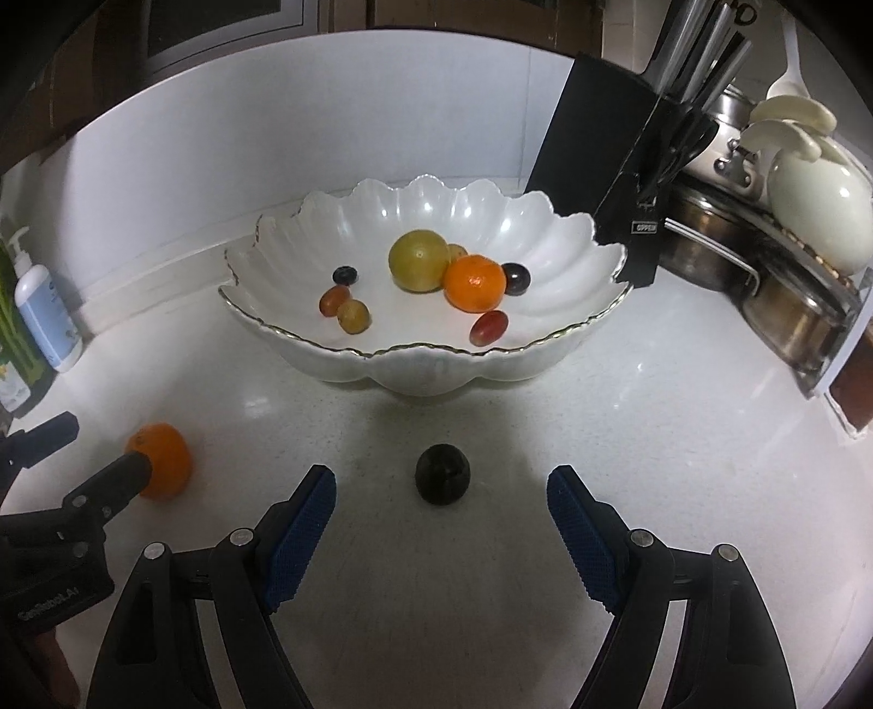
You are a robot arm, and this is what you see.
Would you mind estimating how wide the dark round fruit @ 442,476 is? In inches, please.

Something like 1.0 inches.

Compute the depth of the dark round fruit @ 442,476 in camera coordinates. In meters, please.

I'd estimate 0.141 meters.

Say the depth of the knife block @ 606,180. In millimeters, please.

Close to 230 millimeters.

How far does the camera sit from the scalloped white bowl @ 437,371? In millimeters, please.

Looks like 138 millimeters.

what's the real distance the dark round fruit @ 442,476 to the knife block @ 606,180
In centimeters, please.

Around 27.0 centimeters, point to point.

